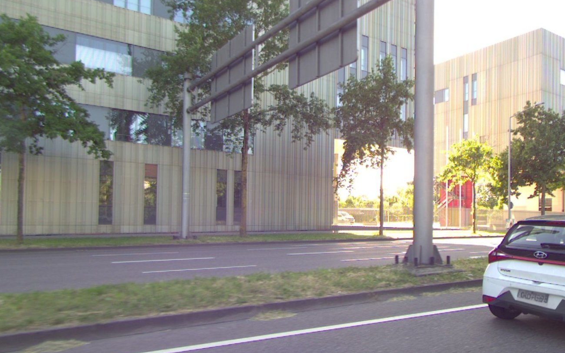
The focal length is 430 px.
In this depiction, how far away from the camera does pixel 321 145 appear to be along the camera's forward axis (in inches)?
1350

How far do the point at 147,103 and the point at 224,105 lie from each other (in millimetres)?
7335

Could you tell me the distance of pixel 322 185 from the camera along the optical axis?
112 ft

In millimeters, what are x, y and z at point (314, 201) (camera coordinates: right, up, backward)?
(2488, -1890, -33574)

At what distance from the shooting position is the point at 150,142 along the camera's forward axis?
1068 inches

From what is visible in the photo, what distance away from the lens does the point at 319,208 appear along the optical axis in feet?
111

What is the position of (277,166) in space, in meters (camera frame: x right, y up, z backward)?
(-0.36, 0.67, -32.07)

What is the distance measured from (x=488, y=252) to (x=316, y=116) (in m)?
22.4

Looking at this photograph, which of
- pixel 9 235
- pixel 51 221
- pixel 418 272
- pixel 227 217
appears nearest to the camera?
pixel 418 272

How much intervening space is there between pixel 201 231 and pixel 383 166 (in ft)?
41.1

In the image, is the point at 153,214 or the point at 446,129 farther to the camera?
the point at 446,129

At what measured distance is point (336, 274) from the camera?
7.41 metres

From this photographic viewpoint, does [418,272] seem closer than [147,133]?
Yes

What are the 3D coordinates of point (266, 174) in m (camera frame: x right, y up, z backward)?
(-1.14, 0.11, -31.51)

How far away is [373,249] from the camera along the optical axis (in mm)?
15508

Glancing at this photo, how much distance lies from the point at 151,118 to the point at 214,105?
393 inches

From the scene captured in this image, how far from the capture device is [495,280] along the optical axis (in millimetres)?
4497

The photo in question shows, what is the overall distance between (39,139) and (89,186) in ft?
11.4

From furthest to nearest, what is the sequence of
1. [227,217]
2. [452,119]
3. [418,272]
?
[452,119], [227,217], [418,272]

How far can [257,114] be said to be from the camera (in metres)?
25.8

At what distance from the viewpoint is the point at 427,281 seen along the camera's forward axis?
24.3 feet

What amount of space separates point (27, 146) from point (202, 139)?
1092 cm

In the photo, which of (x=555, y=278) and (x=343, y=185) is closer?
(x=555, y=278)
